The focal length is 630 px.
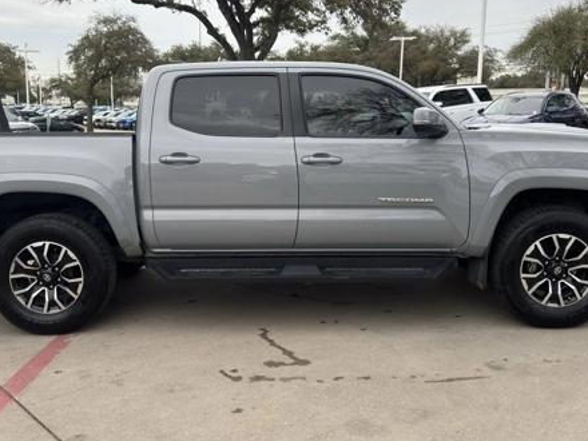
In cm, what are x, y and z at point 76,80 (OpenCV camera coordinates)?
(-1489, -957, 4225)

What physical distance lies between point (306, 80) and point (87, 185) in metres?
1.70

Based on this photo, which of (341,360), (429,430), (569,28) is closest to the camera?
(429,430)

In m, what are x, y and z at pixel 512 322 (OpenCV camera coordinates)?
(1.61, 0.75, 4.75)

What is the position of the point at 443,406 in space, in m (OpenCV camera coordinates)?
(0.80, 1.00, 3.48)

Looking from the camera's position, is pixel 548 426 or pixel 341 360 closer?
pixel 548 426

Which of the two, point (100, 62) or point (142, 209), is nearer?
point (142, 209)

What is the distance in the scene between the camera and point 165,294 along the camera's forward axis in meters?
5.46

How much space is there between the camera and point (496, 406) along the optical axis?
11.4 ft

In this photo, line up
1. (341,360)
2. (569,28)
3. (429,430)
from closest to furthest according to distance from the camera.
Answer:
(429,430)
(341,360)
(569,28)

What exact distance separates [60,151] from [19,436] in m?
1.93

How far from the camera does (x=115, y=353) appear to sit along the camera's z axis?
165 inches

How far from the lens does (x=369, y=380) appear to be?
12.4 ft

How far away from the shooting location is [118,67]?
35.9 meters

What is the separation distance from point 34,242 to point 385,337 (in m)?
2.54

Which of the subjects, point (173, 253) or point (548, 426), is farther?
point (173, 253)

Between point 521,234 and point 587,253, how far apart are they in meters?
0.49

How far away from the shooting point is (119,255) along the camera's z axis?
4.60 meters

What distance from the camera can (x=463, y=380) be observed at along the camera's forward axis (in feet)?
12.5

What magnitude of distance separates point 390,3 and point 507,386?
28.2 m

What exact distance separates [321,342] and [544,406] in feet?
4.76

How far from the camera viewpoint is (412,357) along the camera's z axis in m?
4.11

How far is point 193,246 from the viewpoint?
14.4 ft
